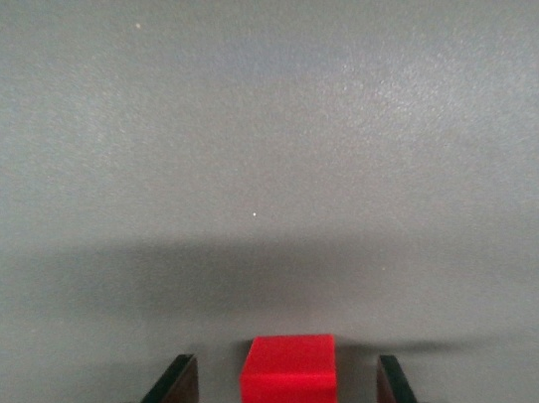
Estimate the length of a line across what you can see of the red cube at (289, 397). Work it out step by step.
True size: about 3.3 cm
Opposite edges: (242, 399), (336, 396)
Apparent size = sqrt((336 - 242)^2 + (399 - 396)^2) = 94 px
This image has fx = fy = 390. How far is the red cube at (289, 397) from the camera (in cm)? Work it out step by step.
Depth = focal length * true size / apparent size = 390 * 3.3 / 94 = 13.7 cm
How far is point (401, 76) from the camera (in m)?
0.15
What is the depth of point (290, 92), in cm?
15.5
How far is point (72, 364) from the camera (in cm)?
17.3
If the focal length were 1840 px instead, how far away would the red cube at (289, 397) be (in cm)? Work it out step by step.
Depth = focal length * true size / apparent size = 1840 * 3.3 / 94 = 64.6 cm
